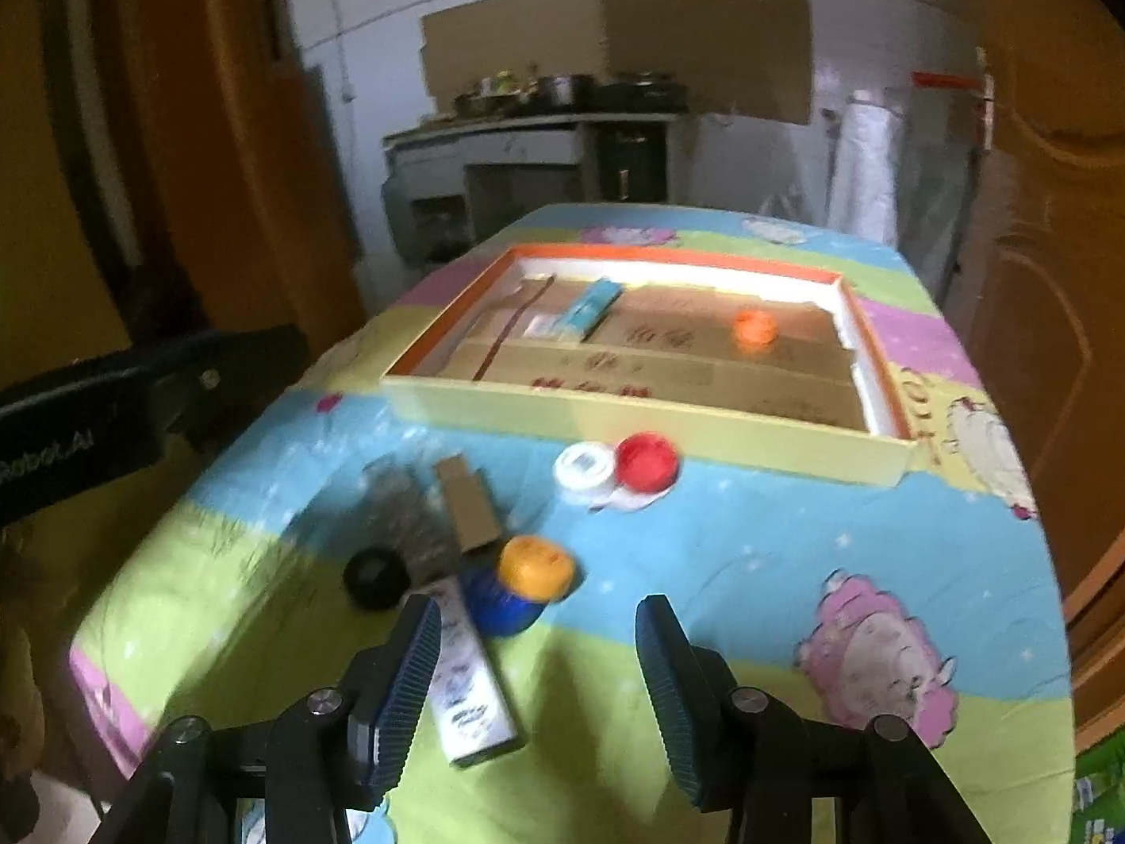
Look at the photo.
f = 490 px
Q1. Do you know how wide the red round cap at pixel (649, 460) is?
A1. ~32 mm

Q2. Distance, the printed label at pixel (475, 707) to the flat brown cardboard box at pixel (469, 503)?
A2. ~94 mm

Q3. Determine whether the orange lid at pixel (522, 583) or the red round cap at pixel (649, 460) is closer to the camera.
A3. the orange lid

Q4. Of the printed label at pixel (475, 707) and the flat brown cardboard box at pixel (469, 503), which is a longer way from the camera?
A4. the flat brown cardboard box

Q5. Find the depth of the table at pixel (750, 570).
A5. ~194 mm

